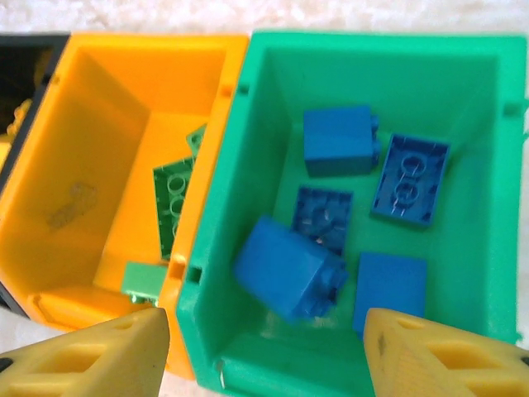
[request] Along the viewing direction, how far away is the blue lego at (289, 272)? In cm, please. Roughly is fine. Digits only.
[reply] 15
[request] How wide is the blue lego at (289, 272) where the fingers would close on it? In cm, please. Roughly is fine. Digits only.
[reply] 4
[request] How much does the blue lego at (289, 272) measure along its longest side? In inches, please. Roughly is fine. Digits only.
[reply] 2
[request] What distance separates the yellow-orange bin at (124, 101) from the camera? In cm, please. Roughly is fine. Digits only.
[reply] 24
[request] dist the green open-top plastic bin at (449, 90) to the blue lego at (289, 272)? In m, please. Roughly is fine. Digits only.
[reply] 0.12
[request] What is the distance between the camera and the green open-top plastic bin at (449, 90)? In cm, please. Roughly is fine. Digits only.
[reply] 15
